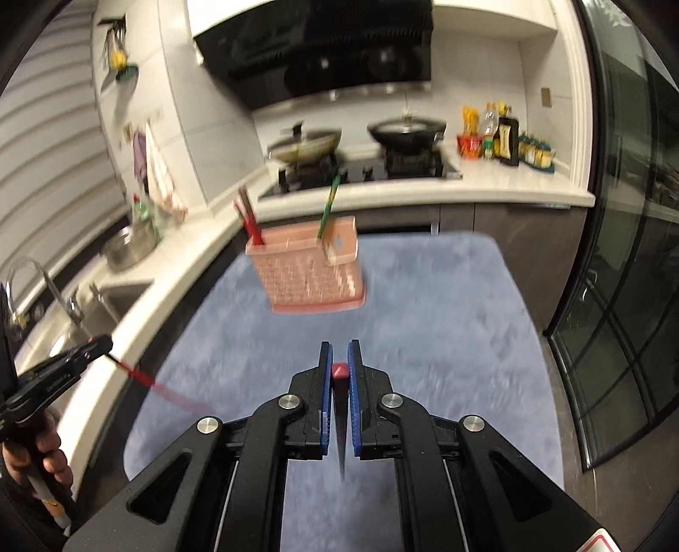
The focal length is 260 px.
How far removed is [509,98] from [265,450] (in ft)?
4.998

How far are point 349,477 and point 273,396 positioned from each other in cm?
16.8

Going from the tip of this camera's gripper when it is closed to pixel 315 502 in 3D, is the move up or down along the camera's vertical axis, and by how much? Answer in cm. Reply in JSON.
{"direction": "down", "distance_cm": 22.1}

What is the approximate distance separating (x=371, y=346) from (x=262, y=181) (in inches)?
42.69

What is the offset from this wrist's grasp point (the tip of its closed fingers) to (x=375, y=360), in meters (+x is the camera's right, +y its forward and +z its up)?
(0.050, 0.255, -0.076)

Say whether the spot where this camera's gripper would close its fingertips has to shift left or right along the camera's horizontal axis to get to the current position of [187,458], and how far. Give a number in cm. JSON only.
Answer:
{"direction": "left", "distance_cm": 4.1}

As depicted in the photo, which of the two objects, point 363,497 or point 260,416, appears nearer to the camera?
point 260,416

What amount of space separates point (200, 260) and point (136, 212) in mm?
578

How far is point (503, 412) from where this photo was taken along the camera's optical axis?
26.9 cm

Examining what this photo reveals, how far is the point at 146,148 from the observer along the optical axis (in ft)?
2.266

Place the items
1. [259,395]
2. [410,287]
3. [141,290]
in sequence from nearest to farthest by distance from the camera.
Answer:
[259,395] → [410,287] → [141,290]

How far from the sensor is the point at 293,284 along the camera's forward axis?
45.9 centimetres

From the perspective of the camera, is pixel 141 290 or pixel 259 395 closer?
pixel 259 395

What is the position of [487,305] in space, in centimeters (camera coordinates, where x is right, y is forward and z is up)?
(26.1, 41.7, -3.5)

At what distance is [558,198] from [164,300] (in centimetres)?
121.2

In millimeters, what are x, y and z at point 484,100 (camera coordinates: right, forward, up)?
(701, 903, 905)

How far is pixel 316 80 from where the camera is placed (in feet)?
2.978

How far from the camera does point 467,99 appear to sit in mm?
925

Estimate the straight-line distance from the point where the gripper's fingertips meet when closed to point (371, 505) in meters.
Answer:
0.236

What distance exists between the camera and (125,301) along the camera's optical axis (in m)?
0.642

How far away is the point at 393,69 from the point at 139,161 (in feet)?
3.610

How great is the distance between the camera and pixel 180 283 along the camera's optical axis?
1.917ft

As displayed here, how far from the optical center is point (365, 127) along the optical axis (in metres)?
1.122

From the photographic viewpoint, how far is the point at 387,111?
1053 mm

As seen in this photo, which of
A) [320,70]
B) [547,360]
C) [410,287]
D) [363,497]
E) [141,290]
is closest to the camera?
[363,497]

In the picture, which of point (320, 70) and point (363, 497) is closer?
point (363, 497)

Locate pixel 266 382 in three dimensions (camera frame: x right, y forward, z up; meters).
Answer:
(-0.118, 0.386, -0.153)
